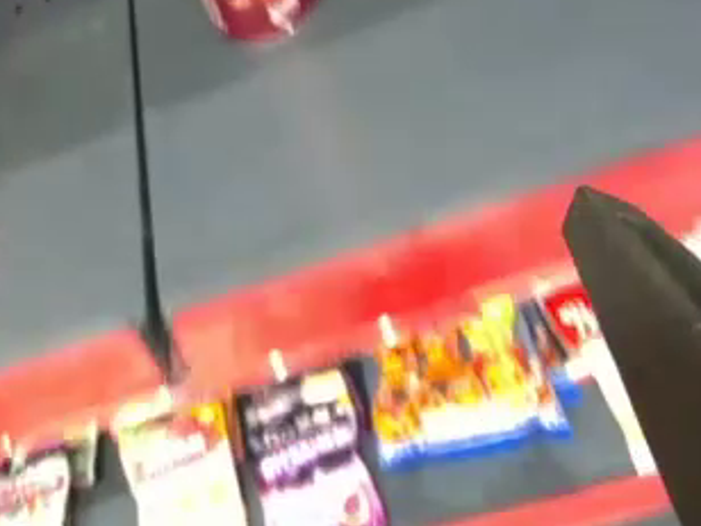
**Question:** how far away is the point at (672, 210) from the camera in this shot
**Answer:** approx. 32.5 centimetres

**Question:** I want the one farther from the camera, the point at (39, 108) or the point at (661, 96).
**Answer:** the point at (39, 108)

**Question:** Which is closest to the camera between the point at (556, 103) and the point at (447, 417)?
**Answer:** the point at (556, 103)

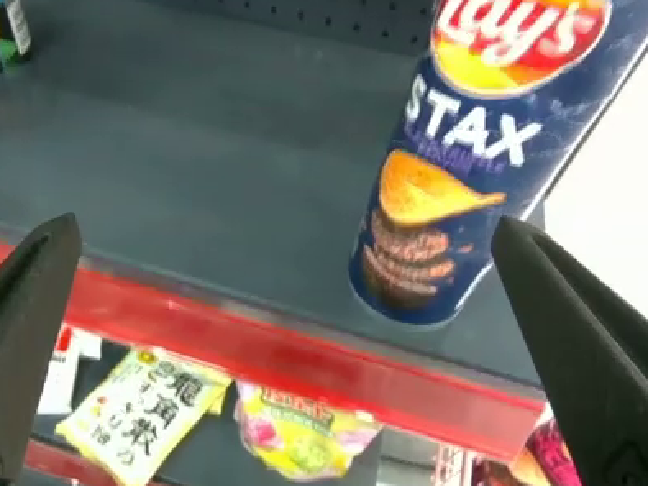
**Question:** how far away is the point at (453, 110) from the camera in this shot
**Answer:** approx. 19.3 centimetres

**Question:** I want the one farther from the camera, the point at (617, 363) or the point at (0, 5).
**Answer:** the point at (0, 5)

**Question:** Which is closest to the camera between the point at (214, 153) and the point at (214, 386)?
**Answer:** the point at (214, 153)

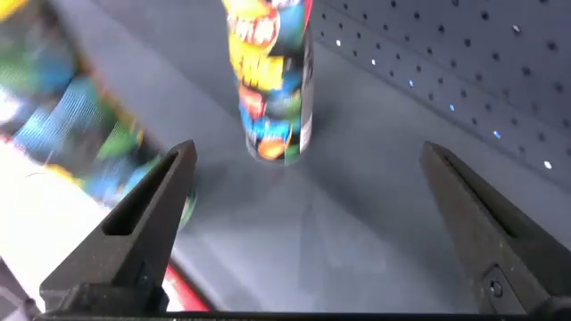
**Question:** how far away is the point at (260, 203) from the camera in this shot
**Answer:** approx. 27.1 centimetres

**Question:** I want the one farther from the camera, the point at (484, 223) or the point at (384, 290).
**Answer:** the point at (384, 290)

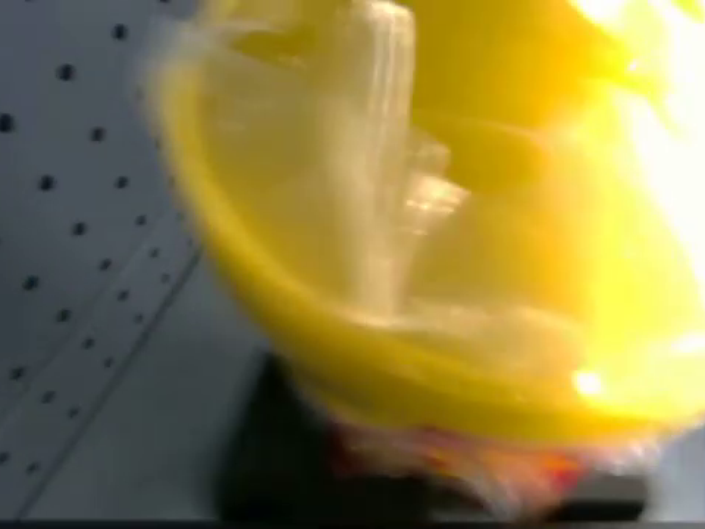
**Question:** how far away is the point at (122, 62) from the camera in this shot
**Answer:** approx. 18.5 centimetres

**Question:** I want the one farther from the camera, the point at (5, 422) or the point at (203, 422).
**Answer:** the point at (203, 422)

